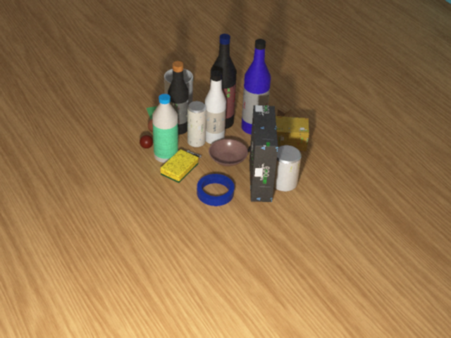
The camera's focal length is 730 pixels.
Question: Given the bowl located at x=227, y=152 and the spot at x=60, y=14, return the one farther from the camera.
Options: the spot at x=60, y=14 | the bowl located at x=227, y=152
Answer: the spot at x=60, y=14

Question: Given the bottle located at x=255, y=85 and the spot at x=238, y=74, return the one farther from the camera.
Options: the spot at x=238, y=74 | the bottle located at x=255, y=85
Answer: the spot at x=238, y=74

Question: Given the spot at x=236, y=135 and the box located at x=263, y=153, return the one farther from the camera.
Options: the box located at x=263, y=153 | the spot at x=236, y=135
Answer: the spot at x=236, y=135

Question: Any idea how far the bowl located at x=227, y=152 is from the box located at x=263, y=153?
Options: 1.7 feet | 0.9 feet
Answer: 0.9 feet

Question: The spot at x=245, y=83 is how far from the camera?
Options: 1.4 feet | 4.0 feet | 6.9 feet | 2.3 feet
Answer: 6.9 feet

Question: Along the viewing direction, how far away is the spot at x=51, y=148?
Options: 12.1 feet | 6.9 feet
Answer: 6.9 feet

